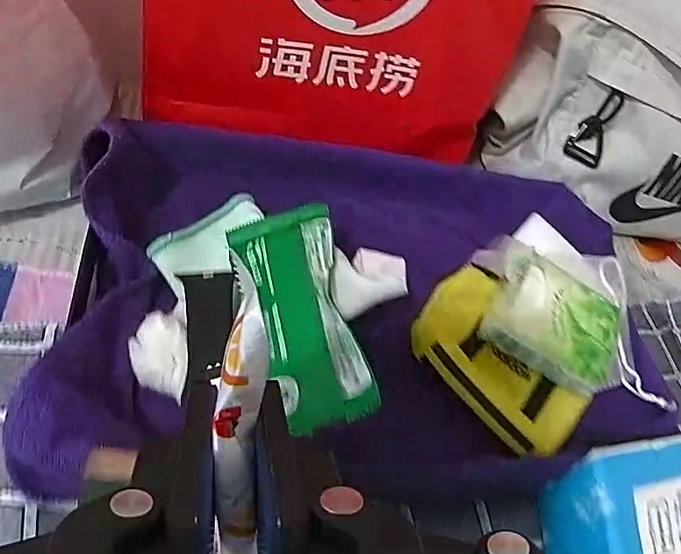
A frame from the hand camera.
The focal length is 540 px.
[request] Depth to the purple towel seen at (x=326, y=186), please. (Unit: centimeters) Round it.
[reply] 34 centimeters.
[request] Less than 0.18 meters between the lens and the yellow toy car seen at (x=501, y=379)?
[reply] No.
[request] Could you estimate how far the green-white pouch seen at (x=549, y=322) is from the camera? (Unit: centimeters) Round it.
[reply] 27 centimeters.
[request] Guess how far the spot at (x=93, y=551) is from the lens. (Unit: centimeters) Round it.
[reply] 6 centimeters.
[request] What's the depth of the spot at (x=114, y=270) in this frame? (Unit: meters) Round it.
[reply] 0.25 meters.
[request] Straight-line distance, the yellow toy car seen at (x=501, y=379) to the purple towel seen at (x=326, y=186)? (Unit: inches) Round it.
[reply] 6 inches.
